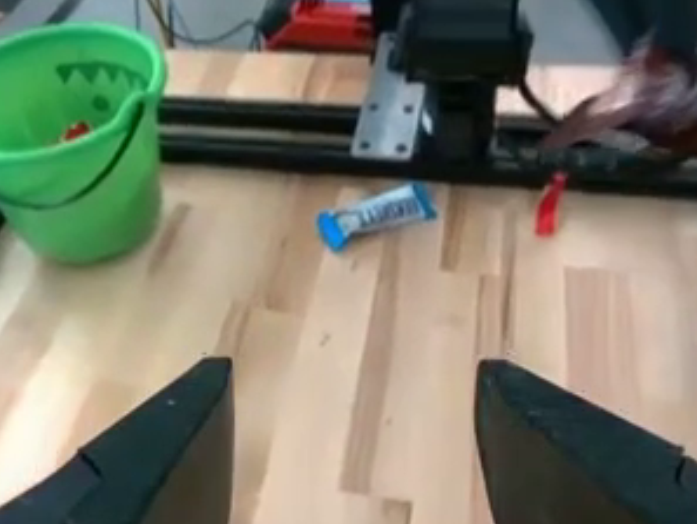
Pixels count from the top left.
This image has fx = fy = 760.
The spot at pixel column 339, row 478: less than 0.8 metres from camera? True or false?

true

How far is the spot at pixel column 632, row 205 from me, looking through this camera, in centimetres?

approx. 60.2 centimetres

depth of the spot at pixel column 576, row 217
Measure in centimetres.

approx. 59.6 centimetres

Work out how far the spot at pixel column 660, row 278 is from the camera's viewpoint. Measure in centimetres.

approx. 54.9 centimetres

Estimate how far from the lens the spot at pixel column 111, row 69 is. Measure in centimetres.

approx. 58.2 centimetres

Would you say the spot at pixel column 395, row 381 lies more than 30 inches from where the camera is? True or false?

false

